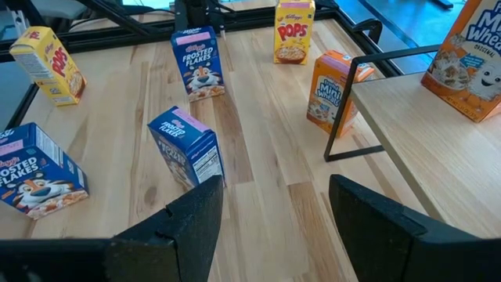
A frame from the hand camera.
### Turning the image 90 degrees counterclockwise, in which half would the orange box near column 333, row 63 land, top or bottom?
top

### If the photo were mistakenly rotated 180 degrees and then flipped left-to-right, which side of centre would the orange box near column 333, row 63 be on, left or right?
right

